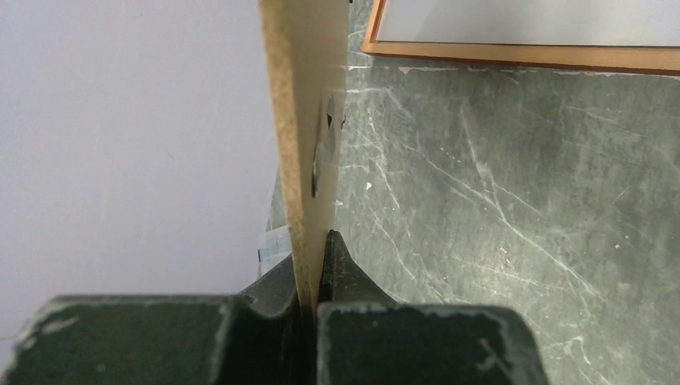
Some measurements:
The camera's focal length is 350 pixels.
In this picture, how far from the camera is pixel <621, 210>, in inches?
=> 12.0 inches
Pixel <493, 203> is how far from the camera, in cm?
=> 39.2 centimetres
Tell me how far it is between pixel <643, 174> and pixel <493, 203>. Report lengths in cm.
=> 13.3 centimetres
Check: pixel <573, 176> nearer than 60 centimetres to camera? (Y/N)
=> Y
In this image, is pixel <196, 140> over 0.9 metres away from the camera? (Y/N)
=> N
